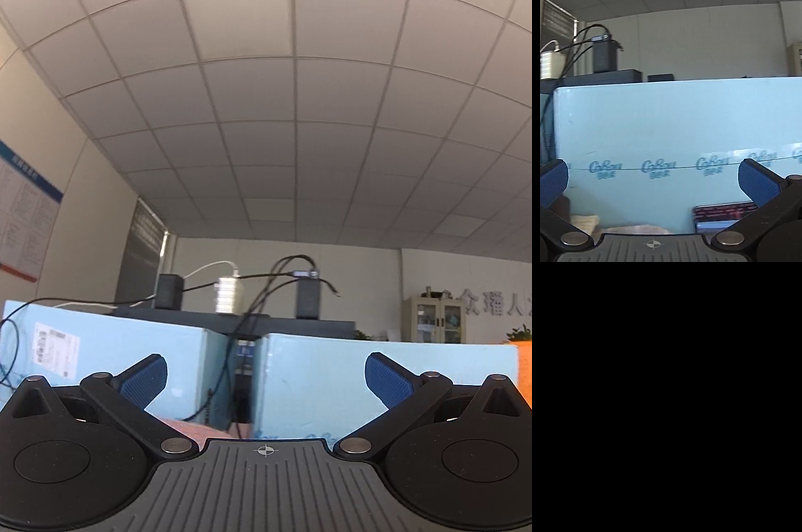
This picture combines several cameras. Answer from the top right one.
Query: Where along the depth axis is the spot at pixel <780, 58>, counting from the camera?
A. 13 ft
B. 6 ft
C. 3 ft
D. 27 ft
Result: A
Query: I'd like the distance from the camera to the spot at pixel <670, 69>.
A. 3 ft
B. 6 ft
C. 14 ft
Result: C
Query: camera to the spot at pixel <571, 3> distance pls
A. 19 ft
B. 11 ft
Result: B
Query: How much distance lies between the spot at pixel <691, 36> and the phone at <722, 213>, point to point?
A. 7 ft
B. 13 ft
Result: B
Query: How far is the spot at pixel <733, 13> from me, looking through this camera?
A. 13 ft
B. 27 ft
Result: A
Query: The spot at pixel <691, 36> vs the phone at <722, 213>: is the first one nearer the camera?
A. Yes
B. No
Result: B
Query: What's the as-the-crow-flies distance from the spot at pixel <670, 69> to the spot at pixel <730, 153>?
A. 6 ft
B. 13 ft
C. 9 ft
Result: B
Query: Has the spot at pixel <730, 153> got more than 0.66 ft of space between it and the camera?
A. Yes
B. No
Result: A
